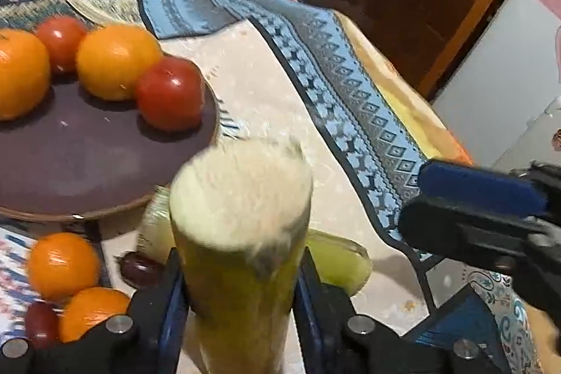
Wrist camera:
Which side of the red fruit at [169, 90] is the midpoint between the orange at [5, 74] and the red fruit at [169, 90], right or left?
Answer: Left
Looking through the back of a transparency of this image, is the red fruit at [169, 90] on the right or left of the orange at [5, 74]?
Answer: Left
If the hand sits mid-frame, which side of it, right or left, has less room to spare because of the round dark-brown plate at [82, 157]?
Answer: Left
